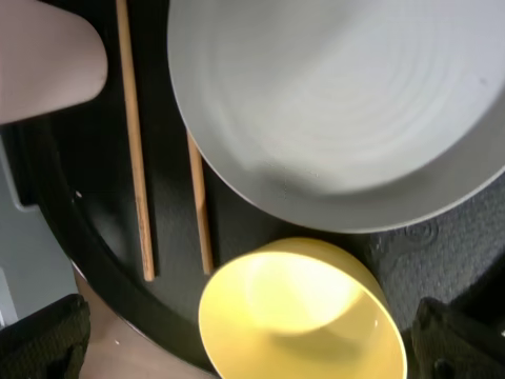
so is the plate at (365, 104) left of the tool tip or what
no
Fingertips: closer than 10 centimeters to the round black tray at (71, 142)?
no
How much farther forward along the tool axis is the yellow bowl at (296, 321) than the fingertips? Answer in cm.
10.6 centimeters
the move, not forward, that aims the claw at the yellow bowl? Answer in cm.
3.2 centimeters to the right; 11.2 centimeters down
If the end effector travels 30 centimeters straight along where it's pointed, does it stop short of the plate at (365, 104)?
no
Please tell me how far I should go up or down in the tool frame to center on the plate at (365, 104). Answer in cm.
3.7 centimeters up
